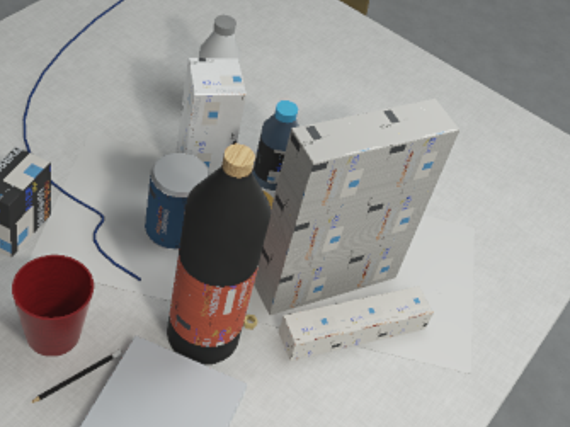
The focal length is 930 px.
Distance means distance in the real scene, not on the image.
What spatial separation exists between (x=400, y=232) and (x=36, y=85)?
1.909 feet

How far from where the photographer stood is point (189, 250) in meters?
0.963

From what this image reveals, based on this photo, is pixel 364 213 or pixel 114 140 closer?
pixel 364 213

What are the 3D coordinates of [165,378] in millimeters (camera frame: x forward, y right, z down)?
(1054, -134, 185)

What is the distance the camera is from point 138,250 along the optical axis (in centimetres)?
119.0

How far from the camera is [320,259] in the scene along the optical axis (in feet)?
3.640

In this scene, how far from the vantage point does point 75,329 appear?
3.415 ft

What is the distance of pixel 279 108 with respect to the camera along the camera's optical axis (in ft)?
3.981

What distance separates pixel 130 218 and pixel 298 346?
0.956 ft

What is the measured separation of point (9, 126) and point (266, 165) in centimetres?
36.4

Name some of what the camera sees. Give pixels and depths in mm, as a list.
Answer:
- can (171, 196): 1121 mm
- box (351, 201): 1042 mm

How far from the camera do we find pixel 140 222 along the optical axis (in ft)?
4.005

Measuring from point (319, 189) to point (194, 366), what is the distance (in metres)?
0.255

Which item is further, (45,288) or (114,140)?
(114,140)

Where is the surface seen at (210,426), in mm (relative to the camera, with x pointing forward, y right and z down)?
(1026, -82, 231)

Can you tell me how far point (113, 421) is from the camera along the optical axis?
101.0cm

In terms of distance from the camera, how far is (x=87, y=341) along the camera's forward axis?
1.094 meters
